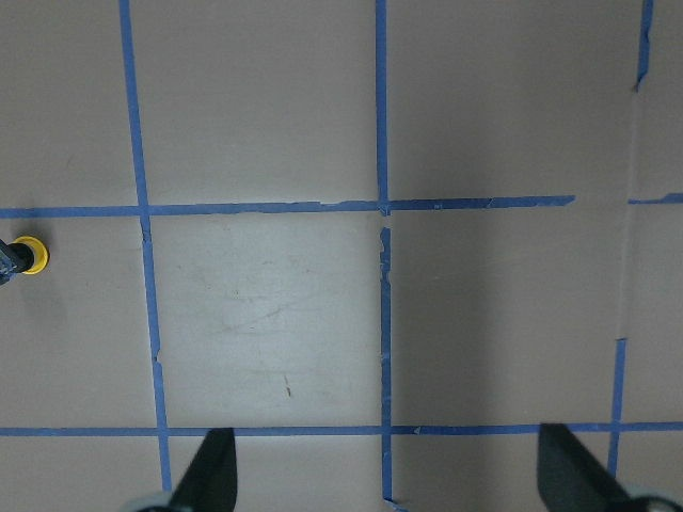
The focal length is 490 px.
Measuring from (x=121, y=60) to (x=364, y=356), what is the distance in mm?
379

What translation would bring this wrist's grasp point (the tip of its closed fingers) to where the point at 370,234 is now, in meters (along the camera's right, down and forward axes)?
(0.014, -0.081, 0.336)

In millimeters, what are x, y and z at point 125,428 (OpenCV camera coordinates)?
(-239, 186, 538)

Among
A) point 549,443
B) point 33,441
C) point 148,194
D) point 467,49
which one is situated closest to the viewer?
point 549,443

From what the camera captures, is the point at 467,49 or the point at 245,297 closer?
the point at 467,49

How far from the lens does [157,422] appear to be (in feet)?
1.760

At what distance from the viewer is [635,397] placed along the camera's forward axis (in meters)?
0.516

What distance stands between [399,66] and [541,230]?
212mm

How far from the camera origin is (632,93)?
18.38 inches

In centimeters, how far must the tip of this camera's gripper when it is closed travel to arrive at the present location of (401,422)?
39.0

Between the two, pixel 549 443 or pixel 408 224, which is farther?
pixel 408 224

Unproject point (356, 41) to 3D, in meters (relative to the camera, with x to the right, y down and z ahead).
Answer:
(0.012, -0.204, 0.466)

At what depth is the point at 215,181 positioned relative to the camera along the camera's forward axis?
1.612ft

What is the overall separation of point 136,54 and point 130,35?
0.71 inches

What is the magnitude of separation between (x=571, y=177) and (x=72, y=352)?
543 millimetres

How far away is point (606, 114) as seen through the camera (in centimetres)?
47.1

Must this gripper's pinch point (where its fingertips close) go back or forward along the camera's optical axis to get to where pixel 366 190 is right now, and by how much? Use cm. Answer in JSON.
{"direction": "forward", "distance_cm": 32.9}

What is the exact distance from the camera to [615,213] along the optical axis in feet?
1.595

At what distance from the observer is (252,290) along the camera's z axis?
0.509 meters

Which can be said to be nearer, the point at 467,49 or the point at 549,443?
the point at 549,443

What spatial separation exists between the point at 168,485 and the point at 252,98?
1.399 ft

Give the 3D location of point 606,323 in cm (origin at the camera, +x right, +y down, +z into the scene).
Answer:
(26.7, 6.7, 50.4)

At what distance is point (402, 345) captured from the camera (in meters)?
0.514

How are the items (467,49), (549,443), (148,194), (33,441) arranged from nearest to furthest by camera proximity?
(549,443)
(467,49)
(148,194)
(33,441)

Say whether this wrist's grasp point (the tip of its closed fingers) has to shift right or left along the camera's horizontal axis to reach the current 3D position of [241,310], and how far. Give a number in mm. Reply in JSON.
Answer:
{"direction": "left", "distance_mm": 119}

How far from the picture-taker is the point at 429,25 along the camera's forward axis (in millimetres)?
462

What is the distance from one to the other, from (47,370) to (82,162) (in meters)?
0.227
